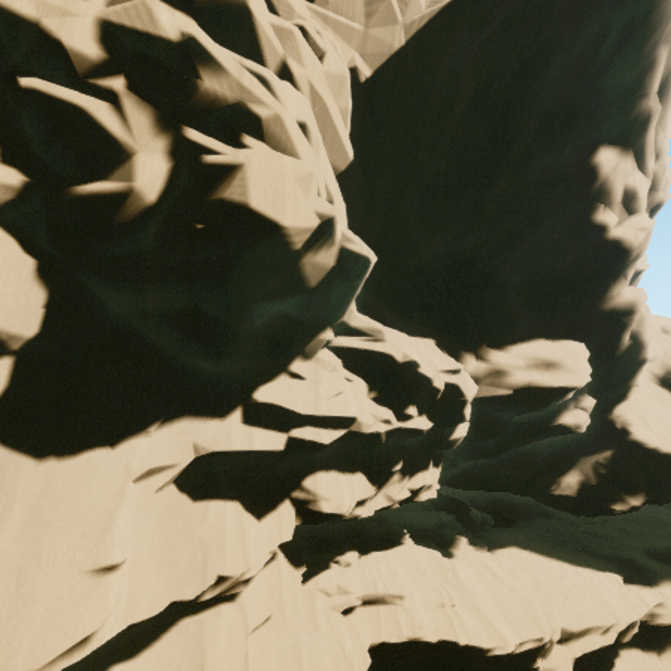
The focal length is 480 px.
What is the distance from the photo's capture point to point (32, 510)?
24.7ft

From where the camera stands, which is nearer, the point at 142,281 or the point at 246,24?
the point at 142,281

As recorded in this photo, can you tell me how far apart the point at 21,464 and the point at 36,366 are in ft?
5.33

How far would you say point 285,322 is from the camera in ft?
42.2

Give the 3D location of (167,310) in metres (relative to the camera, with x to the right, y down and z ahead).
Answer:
(-3.37, -0.53, 9.85)

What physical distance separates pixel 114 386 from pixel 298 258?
4.52 meters

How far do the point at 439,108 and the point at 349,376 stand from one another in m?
12.9

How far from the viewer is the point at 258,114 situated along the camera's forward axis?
937 cm

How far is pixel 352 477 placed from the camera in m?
15.8

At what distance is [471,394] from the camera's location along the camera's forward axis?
60.8ft

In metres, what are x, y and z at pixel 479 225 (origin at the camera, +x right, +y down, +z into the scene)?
(7.18, -5.49, 22.99)

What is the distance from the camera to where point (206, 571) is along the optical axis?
10.5 m

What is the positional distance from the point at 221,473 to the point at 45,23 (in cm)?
1017

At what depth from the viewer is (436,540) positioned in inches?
899

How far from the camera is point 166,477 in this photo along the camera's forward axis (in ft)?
33.9

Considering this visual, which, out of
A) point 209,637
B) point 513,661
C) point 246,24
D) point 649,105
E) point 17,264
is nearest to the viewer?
point 17,264

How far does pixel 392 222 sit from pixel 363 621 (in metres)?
15.6

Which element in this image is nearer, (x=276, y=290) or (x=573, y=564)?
(x=276, y=290)

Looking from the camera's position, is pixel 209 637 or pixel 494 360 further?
pixel 494 360

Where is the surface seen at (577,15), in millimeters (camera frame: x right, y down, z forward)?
(10560, -13949, 19265)

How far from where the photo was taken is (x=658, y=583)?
23.1m

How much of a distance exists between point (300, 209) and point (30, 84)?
4.74 metres

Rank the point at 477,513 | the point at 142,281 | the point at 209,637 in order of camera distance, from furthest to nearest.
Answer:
1. the point at 477,513
2. the point at 209,637
3. the point at 142,281
